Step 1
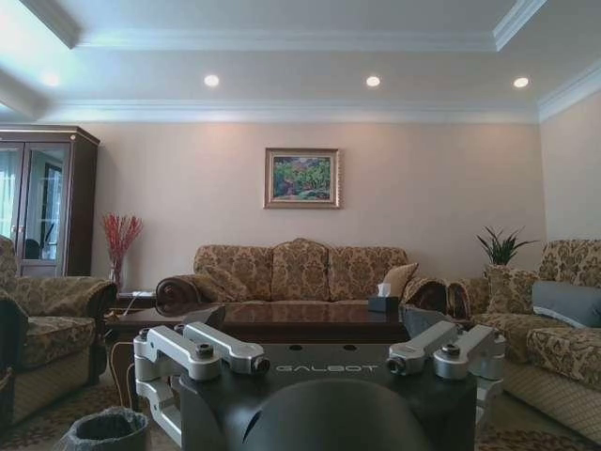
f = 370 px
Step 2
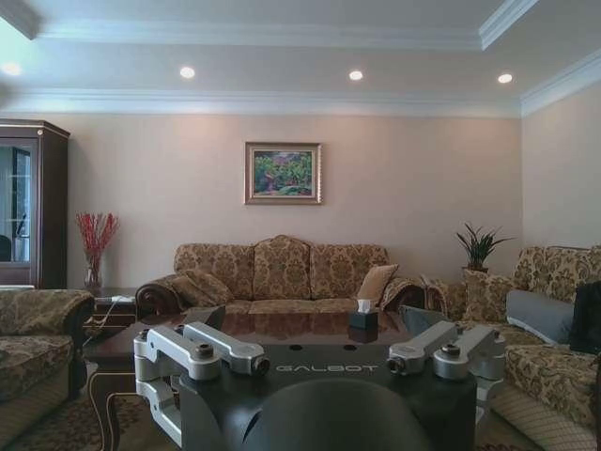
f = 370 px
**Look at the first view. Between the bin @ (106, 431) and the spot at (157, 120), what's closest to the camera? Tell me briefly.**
The nearer one is the bin @ (106, 431).

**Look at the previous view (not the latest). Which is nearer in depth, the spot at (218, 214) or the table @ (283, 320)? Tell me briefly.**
The table @ (283, 320) sits closer.

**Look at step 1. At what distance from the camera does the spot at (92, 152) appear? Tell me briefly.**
It's about 3.87 metres away.

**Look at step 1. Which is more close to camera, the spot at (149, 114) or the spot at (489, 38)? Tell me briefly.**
The spot at (489, 38).

